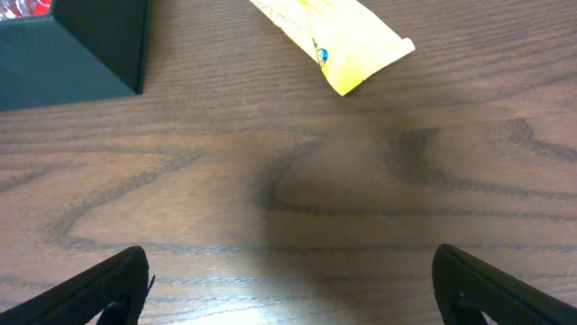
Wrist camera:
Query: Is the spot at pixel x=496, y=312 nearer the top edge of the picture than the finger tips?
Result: no
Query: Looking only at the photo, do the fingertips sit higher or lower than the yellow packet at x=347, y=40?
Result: lower
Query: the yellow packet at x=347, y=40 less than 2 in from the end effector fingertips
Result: no
